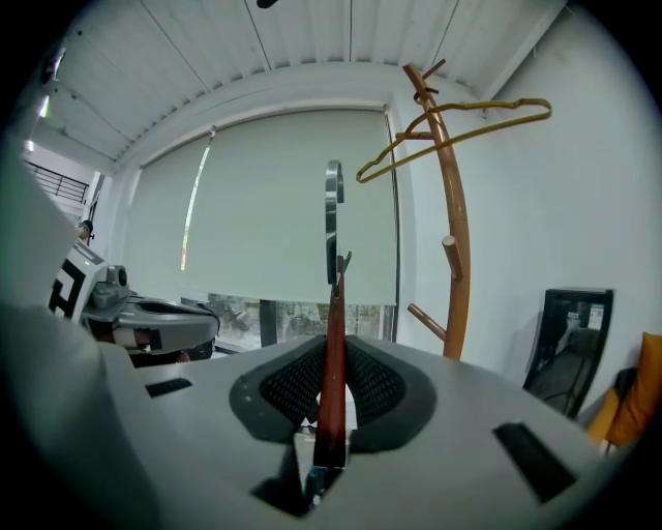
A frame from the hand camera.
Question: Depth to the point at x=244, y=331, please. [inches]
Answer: Close to 50.1 in.

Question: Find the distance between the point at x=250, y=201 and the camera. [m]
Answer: Around 1.078 m.

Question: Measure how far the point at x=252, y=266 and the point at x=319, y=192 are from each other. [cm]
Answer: Best guess: 71.5 cm.

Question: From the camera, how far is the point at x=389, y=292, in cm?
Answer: It's roughly 99.4 cm from the lens.

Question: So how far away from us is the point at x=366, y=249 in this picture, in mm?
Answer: Its depth is about 1016 mm.

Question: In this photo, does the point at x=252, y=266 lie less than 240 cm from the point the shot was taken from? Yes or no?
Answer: yes

